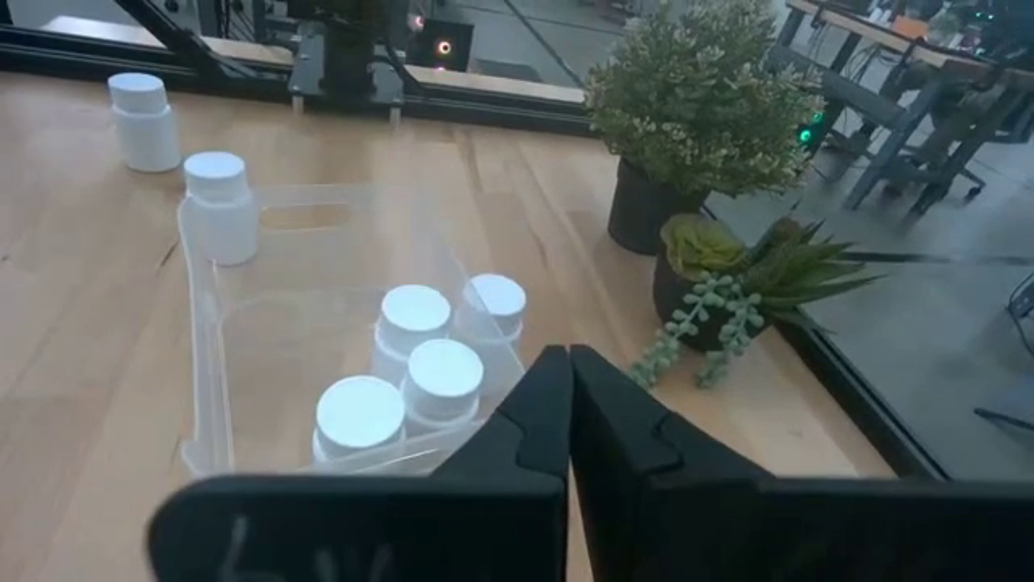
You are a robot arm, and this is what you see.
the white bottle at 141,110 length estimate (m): 0.077
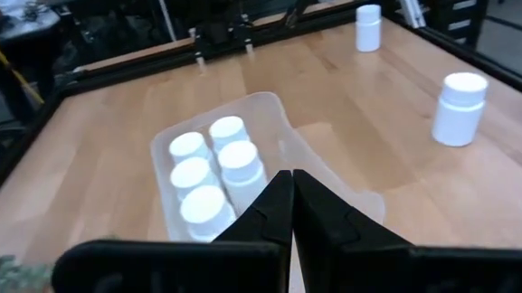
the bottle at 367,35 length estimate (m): 0.078
